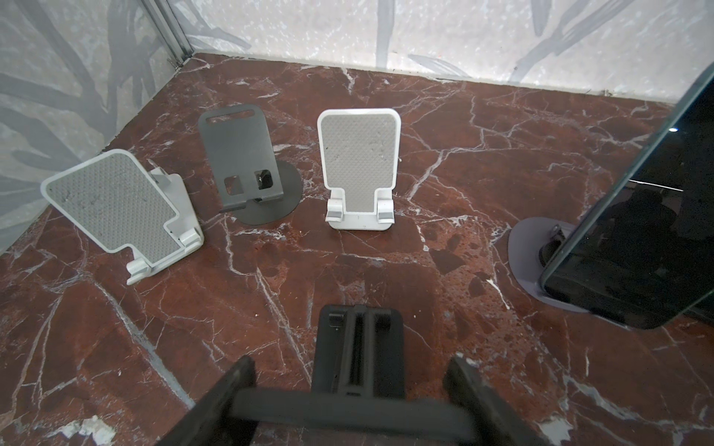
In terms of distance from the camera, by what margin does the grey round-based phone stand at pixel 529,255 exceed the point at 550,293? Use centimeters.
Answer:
Approx. 4.7cm.
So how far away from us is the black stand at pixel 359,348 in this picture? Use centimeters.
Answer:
Approx. 16.8cm.
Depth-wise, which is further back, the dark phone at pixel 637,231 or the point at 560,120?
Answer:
The point at 560,120.
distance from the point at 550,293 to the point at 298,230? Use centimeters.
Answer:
Approx. 22.0cm.
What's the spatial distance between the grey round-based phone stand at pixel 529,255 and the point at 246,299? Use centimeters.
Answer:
Approx. 26.4cm.
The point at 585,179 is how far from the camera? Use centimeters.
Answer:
Approx. 26.8cm.
